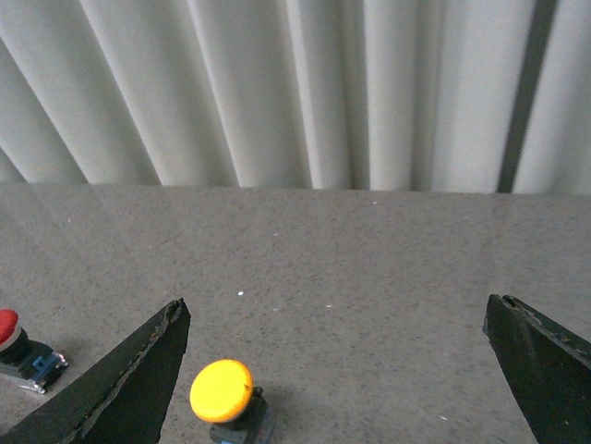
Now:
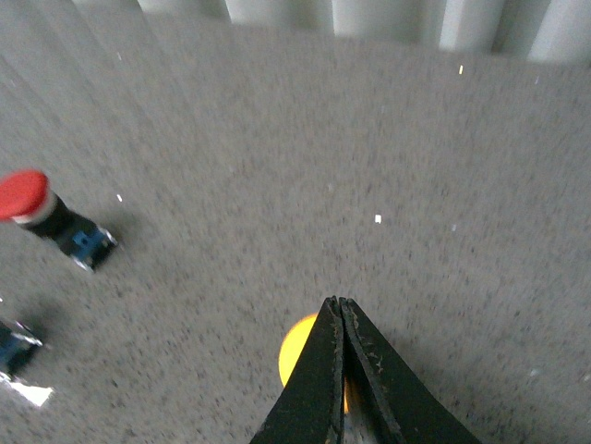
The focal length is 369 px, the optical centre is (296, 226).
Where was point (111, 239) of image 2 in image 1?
[63, 361]
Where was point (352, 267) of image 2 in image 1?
[259, 347]
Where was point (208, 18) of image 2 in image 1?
[143, 185]
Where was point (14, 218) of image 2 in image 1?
out of view
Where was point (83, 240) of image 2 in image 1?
[40, 364]
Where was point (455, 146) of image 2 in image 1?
[326, 252]
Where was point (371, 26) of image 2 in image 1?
[265, 179]
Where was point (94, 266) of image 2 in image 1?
[46, 387]
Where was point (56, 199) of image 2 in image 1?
[21, 332]
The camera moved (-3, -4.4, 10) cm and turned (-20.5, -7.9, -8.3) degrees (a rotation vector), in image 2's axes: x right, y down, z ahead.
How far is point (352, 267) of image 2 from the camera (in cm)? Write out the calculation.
In image 1: (259, 347)
Lens distortion: small
Without the rotation = (259, 347) rotated by (20.5, 7.9, 8.3) degrees = (304, 208)
Disparity in y = 208 - 267 = -59 px
Pixels from centre = 208 - 226 = -18 px
Depth = (focal length * move down - pixels from centre * move ahead) / disparity = (369 * (-4.4) - (-18) * 10) / (-59) = (-1623.6 - (-180)) / (-59) = -1443.6 / (-59) = 24.5 cm
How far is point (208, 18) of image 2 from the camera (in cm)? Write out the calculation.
In image 1: (143, 185)
Lens distortion: small
Without the rotation = (143, 185) rotated by (20.5, 7.9, 8.3) degrees = (203, 24)
Disparity in y = 24 - 18 = 6 px, too small to triangulate
Estimated depth ~ 47.3 cm
